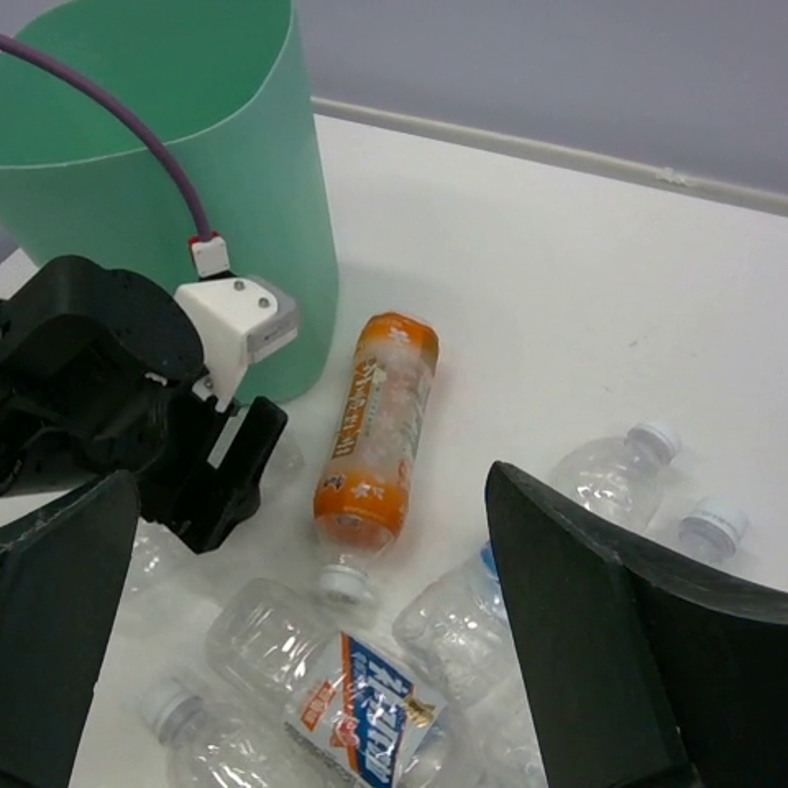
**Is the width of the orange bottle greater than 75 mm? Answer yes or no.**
no

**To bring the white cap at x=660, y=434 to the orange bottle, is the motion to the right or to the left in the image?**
left

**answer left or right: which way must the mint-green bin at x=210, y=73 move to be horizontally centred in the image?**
right

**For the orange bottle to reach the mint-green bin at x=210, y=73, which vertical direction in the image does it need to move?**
up

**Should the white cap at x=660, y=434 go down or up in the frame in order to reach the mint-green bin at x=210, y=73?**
up

